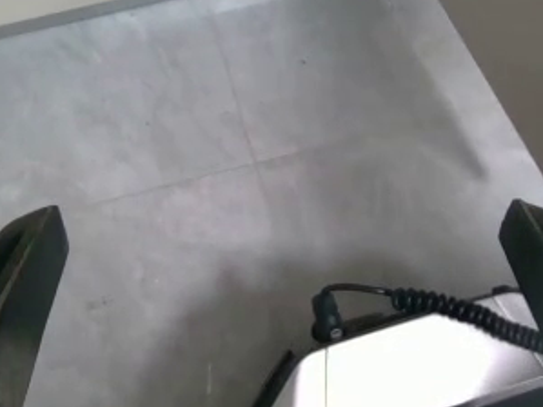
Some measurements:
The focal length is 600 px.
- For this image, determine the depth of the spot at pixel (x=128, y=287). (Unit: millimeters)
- 769 mm
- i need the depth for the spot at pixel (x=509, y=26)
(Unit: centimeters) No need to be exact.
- 74 cm
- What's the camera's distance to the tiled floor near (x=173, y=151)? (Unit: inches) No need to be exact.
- 32 in
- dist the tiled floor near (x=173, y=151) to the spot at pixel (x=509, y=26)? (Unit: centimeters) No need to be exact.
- 45 cm
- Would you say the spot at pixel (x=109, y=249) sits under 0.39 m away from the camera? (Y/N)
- N
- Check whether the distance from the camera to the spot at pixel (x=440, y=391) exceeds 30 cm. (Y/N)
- Y
